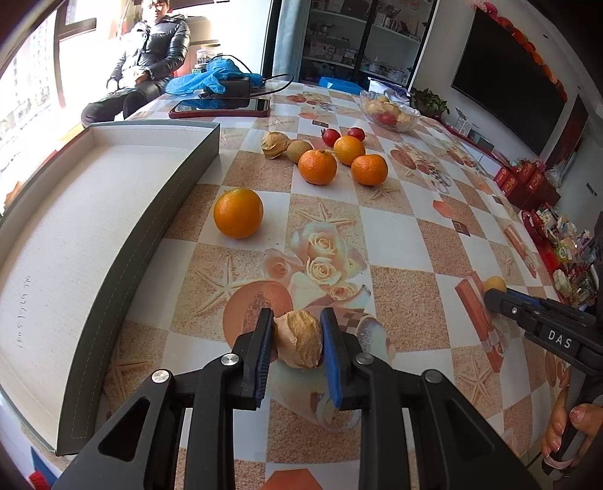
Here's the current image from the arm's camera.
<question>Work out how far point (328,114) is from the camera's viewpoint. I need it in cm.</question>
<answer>34.6</answer>
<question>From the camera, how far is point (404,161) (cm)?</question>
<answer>28.5</answer>
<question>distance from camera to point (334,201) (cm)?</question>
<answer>20.0</answer>
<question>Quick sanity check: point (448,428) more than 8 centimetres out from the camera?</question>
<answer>no</answer>
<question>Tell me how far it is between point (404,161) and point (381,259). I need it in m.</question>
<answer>0.203</answer>
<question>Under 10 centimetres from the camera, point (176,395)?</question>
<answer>yes</answer>
